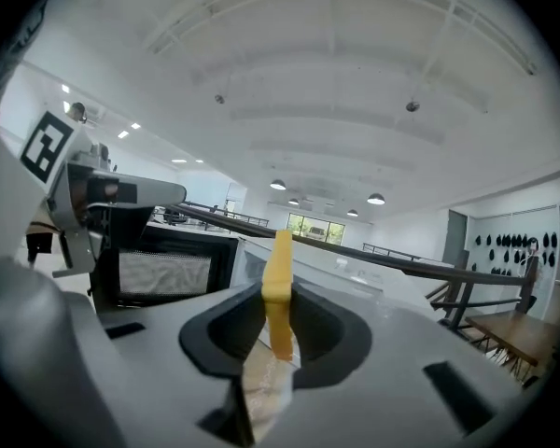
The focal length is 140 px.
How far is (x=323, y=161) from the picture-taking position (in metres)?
4.624

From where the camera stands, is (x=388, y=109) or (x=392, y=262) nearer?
(x=392, y=262)

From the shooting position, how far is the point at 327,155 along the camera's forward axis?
165.12 inches

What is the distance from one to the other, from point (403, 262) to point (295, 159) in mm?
5019

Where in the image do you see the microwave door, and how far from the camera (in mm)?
(163, 271), 271 mm

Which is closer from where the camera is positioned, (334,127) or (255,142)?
(334,127)

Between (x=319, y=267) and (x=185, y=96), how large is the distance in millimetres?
4382

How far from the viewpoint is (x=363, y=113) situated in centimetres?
225.6

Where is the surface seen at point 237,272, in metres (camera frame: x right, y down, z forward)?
(-0.118, 0.136, 0.379)

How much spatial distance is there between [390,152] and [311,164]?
107.49 inches

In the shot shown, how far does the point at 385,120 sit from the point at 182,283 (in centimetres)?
397.0

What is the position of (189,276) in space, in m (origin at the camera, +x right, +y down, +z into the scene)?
(-0.228, 0.137, 0.310)

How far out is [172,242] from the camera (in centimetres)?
27.1

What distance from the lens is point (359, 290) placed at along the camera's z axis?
0.685ft

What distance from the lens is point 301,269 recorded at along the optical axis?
0.271 metres

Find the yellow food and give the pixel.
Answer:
[277, 287]

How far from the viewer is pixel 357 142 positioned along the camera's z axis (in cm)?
322.0

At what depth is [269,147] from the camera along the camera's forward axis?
455.4 centimetres
